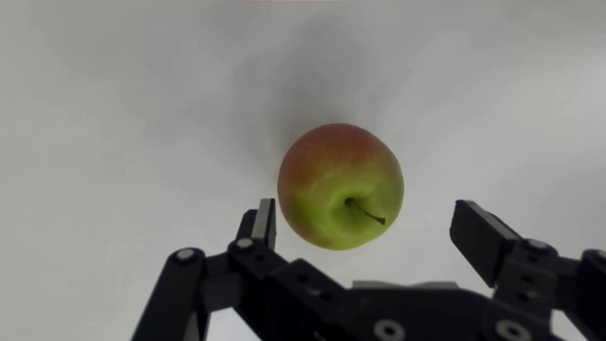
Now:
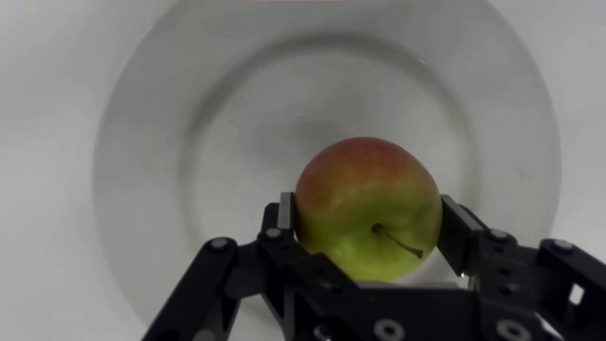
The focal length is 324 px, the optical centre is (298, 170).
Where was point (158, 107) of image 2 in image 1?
out of view
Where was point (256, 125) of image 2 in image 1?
out of view
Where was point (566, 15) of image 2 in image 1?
out of view
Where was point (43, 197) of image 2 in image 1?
out of view
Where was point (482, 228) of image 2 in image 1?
on the gripper
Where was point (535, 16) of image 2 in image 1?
out of view
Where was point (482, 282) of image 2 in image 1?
on the gripper
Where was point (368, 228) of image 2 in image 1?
moved
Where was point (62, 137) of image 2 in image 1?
out of view
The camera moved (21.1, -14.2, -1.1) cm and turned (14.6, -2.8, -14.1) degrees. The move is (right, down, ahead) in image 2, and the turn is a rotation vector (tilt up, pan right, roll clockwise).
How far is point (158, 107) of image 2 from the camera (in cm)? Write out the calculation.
Same point in image 1: out of view, so can't triangulate
Depth by eye ~ 17.2 cm
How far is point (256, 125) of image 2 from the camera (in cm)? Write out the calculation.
Same point in image 1: out of view, so can't triangulate
Depth by eye ~ 18.4 cm
